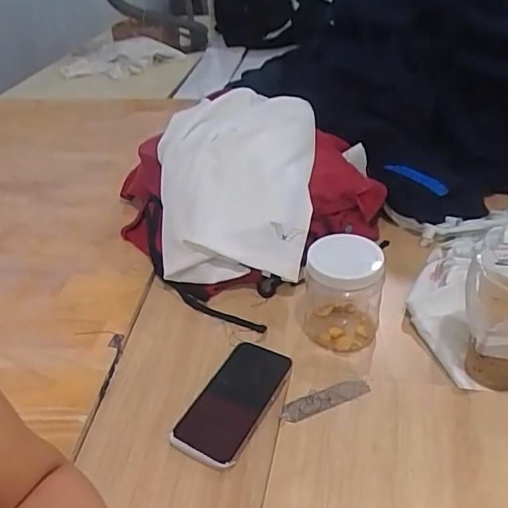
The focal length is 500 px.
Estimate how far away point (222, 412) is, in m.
0.575
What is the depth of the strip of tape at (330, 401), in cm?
53.2
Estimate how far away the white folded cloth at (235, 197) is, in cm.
79.9
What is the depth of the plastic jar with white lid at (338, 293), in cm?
65.0
